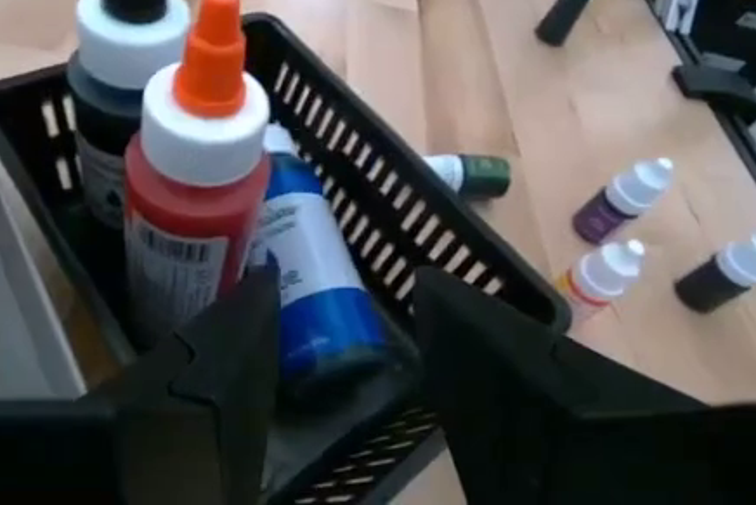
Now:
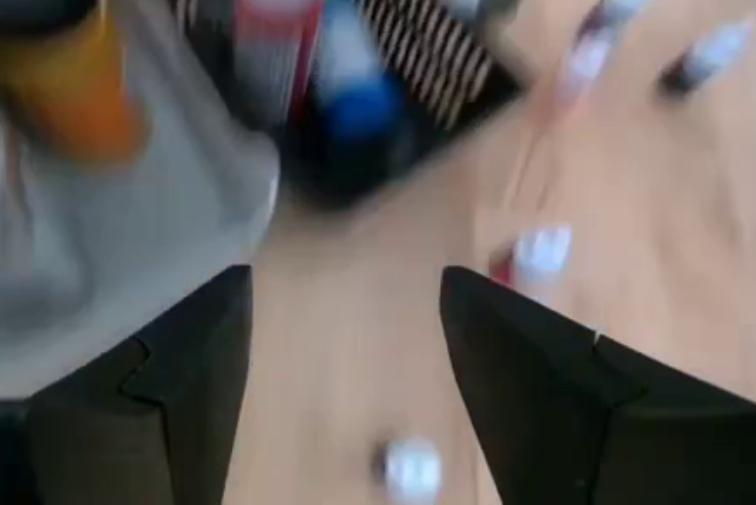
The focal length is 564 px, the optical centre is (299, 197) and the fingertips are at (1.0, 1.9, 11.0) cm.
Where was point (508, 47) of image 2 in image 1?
[508, 249]
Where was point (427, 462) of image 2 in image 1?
out of view
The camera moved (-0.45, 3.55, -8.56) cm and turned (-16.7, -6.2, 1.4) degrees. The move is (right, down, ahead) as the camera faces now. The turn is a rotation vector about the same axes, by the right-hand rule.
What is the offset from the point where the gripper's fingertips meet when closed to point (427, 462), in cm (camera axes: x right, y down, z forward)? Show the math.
Match in image 1: out of view, so can't triangulate
Depth: about 19.3 cm
Right of the camera = (x - centre x) * depth / focal length = (427 - 299) * 19.3 / 564 = 4.4 cm
Down from the camera = (y - centre y) * depth / focal length = (462 - 197) * 19.3 / 564 = 9.1 cm
From the fingertips = (right, down, depth) - fingertips = (4.4, 9.1, 19.3) - (1.0, 1.9, 11.0) = (3.4, 7.2, 8.3) cm
If I closed now, would that point be between the fingertips? no
